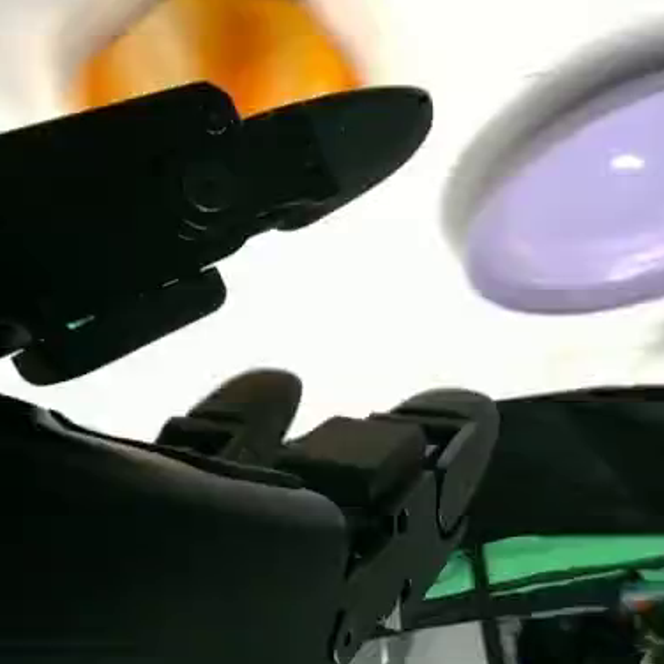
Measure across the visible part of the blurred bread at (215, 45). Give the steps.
True size ≈ 8.2 cm
Opposite edges: (101, 41), (348, 51)
Size in pixels = sqrt((348 - 101)^2 + (51 - 41)^2) = 247 px
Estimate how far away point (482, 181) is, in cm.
32.7
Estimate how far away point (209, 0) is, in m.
0.209
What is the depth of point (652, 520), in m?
0.975
